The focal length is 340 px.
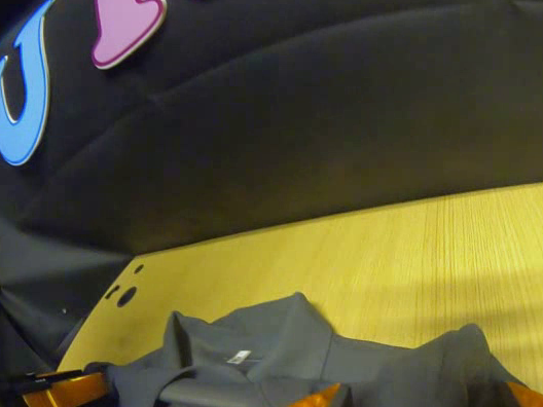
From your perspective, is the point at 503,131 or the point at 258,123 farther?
the point at 258,123

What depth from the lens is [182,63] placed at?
28.4 centimetres

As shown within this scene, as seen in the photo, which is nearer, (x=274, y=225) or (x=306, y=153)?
(x=306, y=153)

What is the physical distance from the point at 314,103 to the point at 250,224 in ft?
0.761

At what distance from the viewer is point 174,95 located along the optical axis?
1.034 ft

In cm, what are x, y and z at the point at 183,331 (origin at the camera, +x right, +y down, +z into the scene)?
(-10.6, 14.4, 32.7)

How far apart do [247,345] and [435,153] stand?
0.891ft

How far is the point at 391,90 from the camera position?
0.824 feet

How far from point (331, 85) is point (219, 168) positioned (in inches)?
6.74

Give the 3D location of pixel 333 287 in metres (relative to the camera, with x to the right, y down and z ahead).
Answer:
(0.056, 0.089, 0.297)

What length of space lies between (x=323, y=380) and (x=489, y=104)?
285 millimetres

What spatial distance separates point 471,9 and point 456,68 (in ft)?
0.197

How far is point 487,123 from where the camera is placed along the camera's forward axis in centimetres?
24.0

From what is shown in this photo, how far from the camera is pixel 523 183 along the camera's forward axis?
10.67 inches

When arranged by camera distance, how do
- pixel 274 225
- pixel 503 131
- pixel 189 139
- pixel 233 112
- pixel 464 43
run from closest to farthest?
1. pixel 464 43
2. pixel 503 131
3. pixel 233 112
4. pixel 189 139
5. pixel 274 225

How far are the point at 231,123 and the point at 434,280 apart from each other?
0.255 m

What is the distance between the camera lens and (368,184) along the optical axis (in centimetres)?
34.4

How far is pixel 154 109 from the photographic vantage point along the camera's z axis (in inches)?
13.20

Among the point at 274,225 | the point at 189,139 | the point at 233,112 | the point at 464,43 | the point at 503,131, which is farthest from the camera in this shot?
the point at 274,225

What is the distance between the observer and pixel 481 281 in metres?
0.207

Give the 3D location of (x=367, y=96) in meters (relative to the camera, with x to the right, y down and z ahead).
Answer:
(0.073, -0.106, 0.262)

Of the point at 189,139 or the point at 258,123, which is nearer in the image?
the point at 258,123

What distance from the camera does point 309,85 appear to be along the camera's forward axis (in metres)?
0.272
